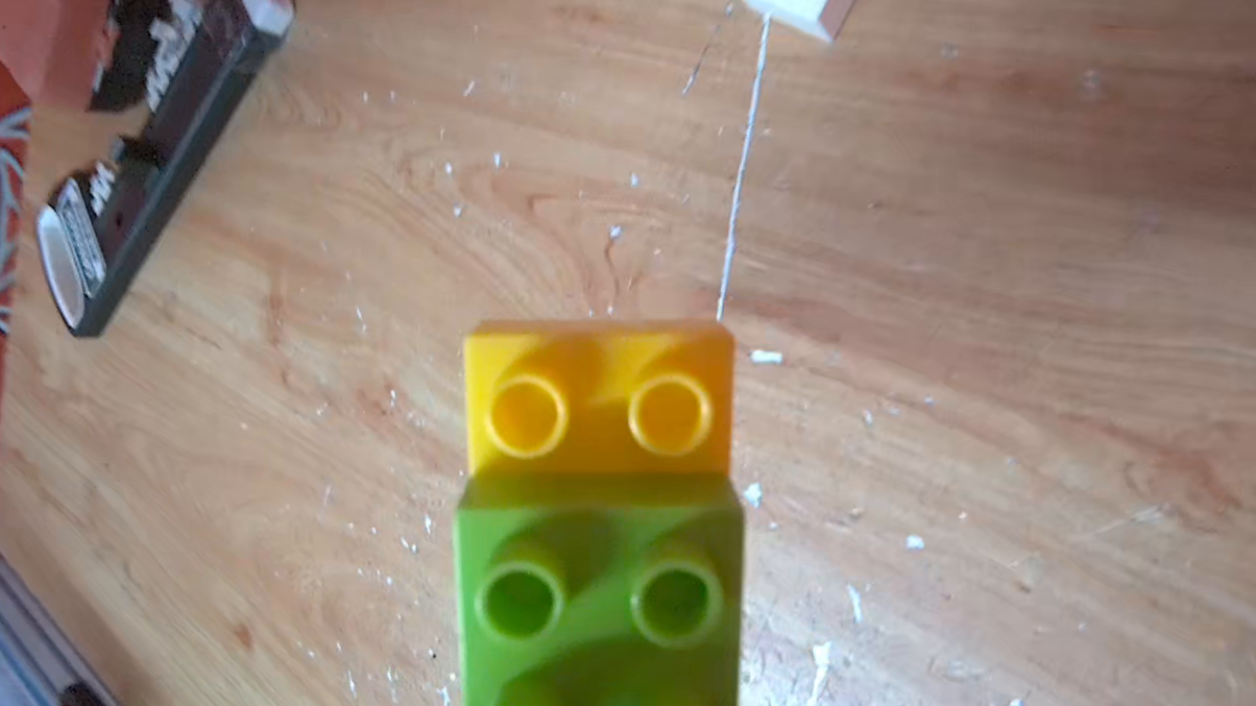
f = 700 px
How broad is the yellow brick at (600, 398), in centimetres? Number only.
1.5

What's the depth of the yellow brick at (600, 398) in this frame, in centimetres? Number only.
7.7

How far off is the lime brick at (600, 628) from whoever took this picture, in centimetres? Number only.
7.5

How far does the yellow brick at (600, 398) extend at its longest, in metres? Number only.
0.029

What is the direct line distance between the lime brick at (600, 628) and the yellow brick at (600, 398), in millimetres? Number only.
23

